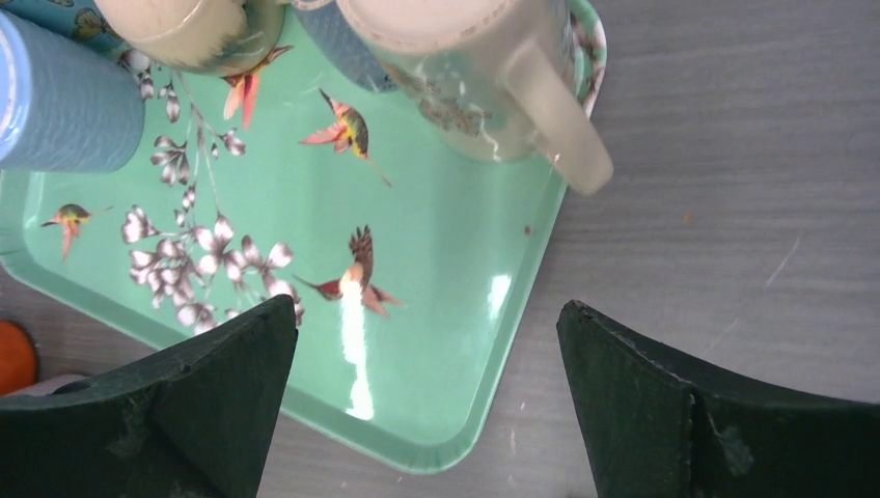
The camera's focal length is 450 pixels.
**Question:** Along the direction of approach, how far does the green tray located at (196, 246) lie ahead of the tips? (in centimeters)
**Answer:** Roughly 14.3 cm.

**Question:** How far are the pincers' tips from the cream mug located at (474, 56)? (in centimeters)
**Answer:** Roughly 8.4 cm.

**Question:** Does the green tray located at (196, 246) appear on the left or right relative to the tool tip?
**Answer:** Left.

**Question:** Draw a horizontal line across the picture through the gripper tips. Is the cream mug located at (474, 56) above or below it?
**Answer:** Above.

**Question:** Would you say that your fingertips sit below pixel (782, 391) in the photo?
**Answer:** No.

